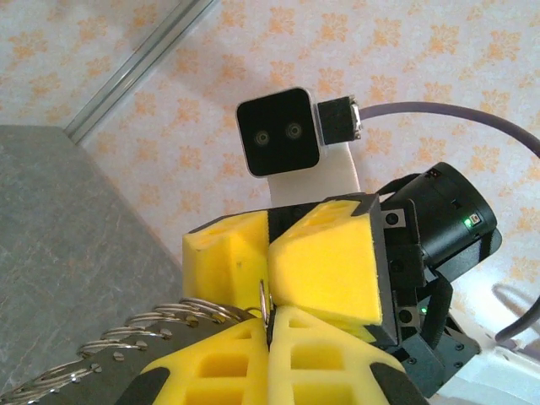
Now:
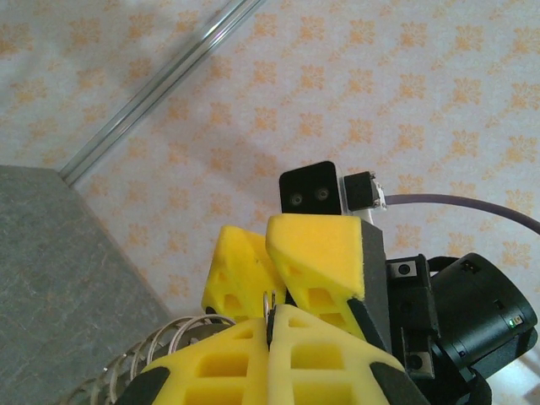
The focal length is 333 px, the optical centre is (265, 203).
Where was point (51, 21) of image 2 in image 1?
out of view
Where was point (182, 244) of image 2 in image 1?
[195, 204]
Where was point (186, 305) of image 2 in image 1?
hidden
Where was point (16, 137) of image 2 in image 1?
[18, 95]
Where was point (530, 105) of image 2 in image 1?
out of view
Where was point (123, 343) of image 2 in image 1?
[144, 304]
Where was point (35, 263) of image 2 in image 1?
[53, 229]
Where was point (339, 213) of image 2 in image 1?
moved
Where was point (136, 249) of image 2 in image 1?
[148, 208]
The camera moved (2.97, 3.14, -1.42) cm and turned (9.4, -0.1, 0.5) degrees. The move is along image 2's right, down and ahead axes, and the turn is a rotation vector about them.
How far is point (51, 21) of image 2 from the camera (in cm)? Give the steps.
In image 1: out of view, so can't triangulate
Estimated depth: about 43.6 cm
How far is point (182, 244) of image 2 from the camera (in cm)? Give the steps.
In image 1: (195, 204)
Lens distortion: small
With the camera's turn undone = (195, 204) rotated by (-9.4, 0.1, -0.5) degrees = (195, 260)
Parallax in y = 260 - 244 = 16 px
Pixels from centre = 260 - 203 = 57 px
Depth = (focal length * move down - pixels from centre * move ahead) / parallax = (333 * 3.14 - 57 * (-1.42)) / 16 = (1045.62 - (-80.94)) / 16 = 1126.56 / 16 = 70.4 cm
